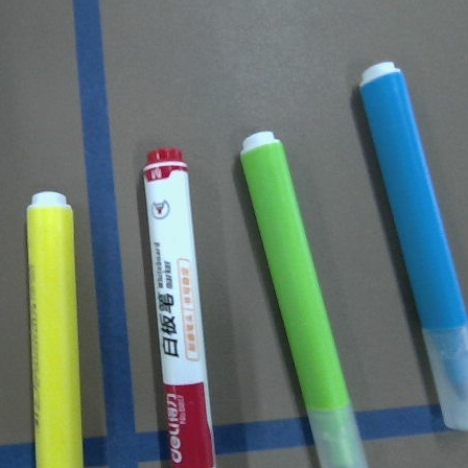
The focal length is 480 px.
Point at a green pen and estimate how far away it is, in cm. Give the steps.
Pixel: (293, 288)
Opposite edges: (282, 318), (325, 306)
Apparent size = sqrt((325 - 282)**2 + (318 - 306)**2) = 45 px
True size ~ 1.5 cm
Distance = focal length * true size / apparent size = 480 * 1.5 / 45 = 16.0 cm
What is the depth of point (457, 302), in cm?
16.8
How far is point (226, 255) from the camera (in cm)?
17.9
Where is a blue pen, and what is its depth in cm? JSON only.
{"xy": [416, 214], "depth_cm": 17.1}
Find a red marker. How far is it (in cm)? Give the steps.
Pixel: (176, 331)
Opposite edges: (158, 320), (201, 316)
Apparent size = sqrt((201 - 158)**2 + (320 - 316)**2) = 43 px
True size ~ 1.5 cm
Distance = focal length * true size / apparent size = 480 * 1.5 / 43 = 16.7 cm
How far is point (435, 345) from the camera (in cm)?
17.1
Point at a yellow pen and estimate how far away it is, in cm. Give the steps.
Pixel: (55, 340)
Opposite edges: (31, 340), (78, 338)
Apparent size = sqrt((78 - 31)**2 + (340 - 338)**2) = 47 px
True size ~ 1.5 cm
Distance = focal length * true size / apparent size = 480 * 1.5 / 47 = 15.3 cm
